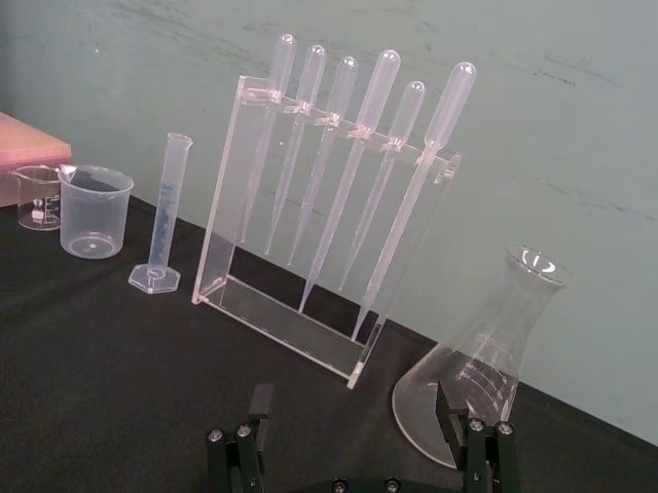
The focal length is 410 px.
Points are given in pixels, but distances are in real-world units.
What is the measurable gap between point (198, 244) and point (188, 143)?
15.2cm

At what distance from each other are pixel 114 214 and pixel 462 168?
462 mm

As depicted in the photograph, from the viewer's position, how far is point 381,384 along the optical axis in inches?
13.07

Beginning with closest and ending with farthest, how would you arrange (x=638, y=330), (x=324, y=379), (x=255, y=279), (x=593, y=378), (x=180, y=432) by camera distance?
(x=180, y=432), (x=324, y=379), (x=255, y=279), (x=638, y=330), (x=593, y=378)

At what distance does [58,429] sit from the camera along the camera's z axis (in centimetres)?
22.1

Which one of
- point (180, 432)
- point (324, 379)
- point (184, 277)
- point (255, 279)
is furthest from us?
point (255, 279)

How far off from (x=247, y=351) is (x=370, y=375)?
0.341 ft

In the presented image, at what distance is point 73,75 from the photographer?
2.564ft

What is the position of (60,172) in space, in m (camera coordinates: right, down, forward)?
(-0.225, -0.067, 0.330)

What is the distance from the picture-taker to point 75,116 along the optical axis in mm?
814

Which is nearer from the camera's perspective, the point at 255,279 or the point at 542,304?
the point at 542,304

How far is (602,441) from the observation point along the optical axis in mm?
359

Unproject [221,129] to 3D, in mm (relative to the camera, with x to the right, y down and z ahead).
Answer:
(-196, -217, 711)

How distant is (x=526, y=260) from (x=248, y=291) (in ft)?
0.772

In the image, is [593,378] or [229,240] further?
[593,378]

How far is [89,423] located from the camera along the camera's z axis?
23.0 cm

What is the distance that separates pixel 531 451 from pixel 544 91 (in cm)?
44.3

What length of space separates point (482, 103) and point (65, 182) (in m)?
0.507

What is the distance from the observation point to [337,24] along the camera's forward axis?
0.589 m

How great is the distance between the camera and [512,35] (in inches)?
20.52

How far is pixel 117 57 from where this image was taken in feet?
2.405

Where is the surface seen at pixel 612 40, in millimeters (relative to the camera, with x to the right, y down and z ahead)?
(340, -259, 489)

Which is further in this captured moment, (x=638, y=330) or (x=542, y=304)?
(x=638, y=330)
